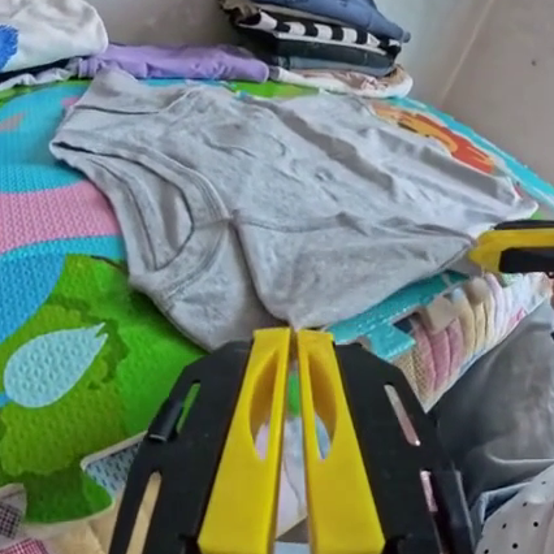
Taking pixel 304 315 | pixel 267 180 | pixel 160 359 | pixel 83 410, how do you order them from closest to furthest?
pixel 83 410 < pixel 160 359 < pixel 304 315 < pixel 267 180

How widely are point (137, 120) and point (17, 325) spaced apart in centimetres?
43.3

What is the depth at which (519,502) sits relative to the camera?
389 mm

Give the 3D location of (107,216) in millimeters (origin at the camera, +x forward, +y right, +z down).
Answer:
(376, -183, -69)

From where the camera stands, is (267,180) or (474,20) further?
(474,20)

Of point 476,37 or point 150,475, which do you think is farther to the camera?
point 476,37

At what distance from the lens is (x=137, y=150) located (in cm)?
48.2

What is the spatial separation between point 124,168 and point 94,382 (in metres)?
0.302

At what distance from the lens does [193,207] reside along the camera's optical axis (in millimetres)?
406

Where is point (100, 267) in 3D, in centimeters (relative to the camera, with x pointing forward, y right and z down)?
(32.2, -16.4, -1.2)

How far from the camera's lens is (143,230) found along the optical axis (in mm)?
370

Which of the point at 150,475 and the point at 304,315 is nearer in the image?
the point at 150,475

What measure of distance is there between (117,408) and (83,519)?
0.261 ft

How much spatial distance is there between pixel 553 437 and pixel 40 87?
4.261 feet

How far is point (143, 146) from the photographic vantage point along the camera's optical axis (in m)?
0.495

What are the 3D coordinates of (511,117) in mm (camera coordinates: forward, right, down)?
(1940, 1454, -1058)

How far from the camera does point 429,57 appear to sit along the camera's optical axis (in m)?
1.951

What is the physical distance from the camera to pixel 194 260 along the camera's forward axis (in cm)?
34.0

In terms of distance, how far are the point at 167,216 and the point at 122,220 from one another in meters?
0.048

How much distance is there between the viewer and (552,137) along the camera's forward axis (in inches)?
70.09

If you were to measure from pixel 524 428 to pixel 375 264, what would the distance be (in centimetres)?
54.2

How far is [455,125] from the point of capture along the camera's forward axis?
4.027 ft

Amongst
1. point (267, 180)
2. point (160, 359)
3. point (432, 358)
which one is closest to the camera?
point (160, 359)
